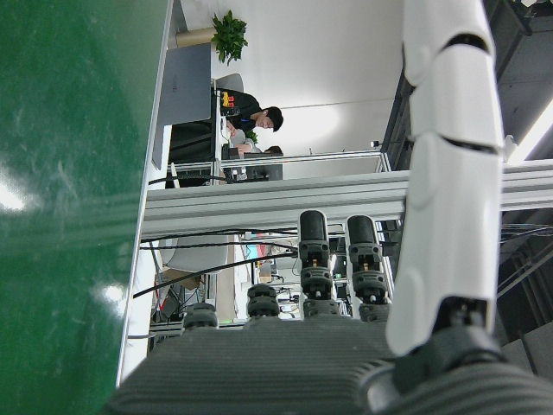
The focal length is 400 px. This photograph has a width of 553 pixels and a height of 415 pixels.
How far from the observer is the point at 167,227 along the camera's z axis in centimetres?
53.2

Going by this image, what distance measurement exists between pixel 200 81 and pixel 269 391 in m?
1.265

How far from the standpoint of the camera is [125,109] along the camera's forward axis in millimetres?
356

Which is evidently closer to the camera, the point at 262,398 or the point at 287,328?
the point at 262,398

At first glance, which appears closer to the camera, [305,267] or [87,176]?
[305,267]

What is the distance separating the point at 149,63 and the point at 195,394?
42.6 centimetres

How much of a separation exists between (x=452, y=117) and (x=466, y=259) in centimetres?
3.0

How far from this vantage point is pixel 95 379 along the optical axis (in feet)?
0.863

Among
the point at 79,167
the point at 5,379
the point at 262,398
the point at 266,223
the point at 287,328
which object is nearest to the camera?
the point at 262,398

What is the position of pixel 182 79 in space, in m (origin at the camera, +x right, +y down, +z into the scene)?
(-0.300, -0.415, 1.267)

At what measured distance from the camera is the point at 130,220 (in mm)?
347

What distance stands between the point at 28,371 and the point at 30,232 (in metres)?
0.069

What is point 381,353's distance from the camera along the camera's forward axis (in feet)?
0.303

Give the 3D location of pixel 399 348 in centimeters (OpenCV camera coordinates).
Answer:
(2.6, 2.9, 8.4)

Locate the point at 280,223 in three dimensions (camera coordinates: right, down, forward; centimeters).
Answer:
(0.4, 1.8, 53.8)

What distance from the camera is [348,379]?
82 mm

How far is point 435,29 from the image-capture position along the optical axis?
9.5 centimetres

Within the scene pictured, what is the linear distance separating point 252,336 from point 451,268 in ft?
0.167

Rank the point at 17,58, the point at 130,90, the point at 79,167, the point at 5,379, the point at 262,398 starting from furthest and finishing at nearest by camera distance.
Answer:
the point at 130,90, the point at 79,167, the point at 17,58, the point at 5,379, the point at 262,398

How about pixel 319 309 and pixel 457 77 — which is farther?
pixel 319 309

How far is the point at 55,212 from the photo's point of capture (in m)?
0.230

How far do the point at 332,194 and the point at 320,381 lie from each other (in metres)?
0.473

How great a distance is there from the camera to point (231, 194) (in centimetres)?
54.9
